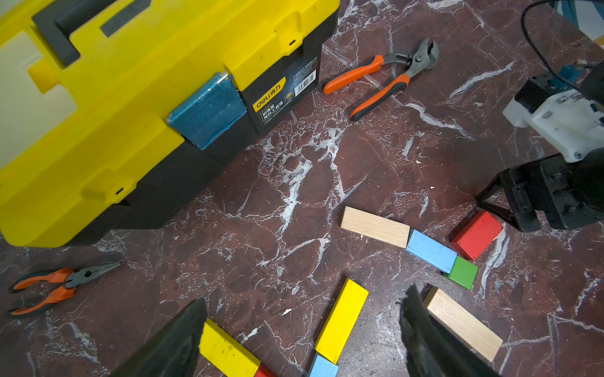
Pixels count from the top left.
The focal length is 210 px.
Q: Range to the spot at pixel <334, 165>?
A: 12.8 in
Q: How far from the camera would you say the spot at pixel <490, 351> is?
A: 10.1 in
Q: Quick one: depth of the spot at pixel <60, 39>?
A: 6.8 in
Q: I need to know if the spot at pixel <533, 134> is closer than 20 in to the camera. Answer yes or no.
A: yes
